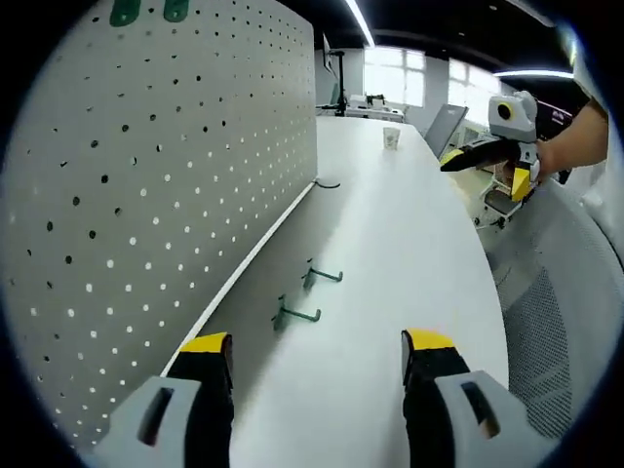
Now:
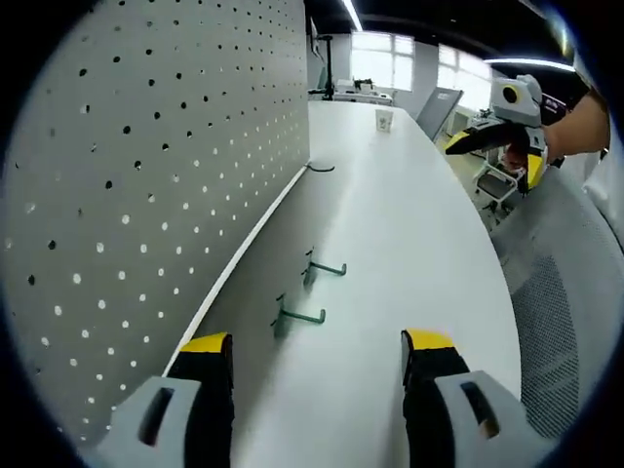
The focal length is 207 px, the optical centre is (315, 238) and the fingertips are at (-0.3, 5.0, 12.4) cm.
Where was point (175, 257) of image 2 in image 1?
[176, 274]
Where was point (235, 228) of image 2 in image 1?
[234, 249]
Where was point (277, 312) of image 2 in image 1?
[277, 309]
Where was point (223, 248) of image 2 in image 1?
[223, 267]
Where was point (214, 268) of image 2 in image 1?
[213, 285]
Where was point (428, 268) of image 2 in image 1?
[421, 277]
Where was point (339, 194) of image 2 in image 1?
[343, 209]
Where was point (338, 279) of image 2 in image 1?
[335, 284]
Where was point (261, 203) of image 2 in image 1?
[262, 224]
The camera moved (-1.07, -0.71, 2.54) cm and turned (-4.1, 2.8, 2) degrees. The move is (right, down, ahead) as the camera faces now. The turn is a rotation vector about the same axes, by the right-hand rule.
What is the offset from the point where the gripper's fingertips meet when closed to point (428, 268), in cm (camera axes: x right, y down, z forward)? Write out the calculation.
Same point in image 1: (421, 277)
Lens distortion: too large to triangulate
Depth by eye: about 21.6 cm
Right of the camera: about 13.4 cm
Down from the camera: about 3.5 cm
From the fingertips = (right, down, depth) - fingertips = (13.4, 3.5, 21.6) - (-0.3, 5.0, 12.4) = (13.7, -1.5, 9.2) cm
Would the fingertips close on that exact spot? no
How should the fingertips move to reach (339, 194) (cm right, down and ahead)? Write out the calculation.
Same point in image 1: (343, 209)
Lens distortion: small
Corrected for the turn = (343, 209) rotated by (4.1, -2.8, -2) degrees = (332, 193)
Shift in x = 332 - 339 = -7 px, too small to triangulate
Depth by eye: about 33.4 cm
Right of the camera: about 4.0 cm
Down from the camera: about -7.3 cm
From the fingertips = (right, down, depth) - fingertips = (4.0, -7.3, 33.4) - (-0.3, 5.0, 12.4) = (4.3, -12.3, 21.0) cm
Would the fingertips close on that exact spot? no
